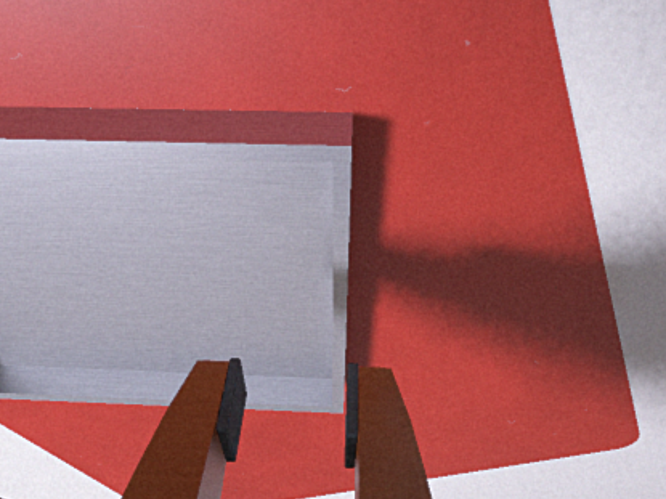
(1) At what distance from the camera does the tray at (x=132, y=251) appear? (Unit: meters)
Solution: 0.167
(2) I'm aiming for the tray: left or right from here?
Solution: left
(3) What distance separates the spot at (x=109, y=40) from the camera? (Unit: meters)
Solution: 0.125
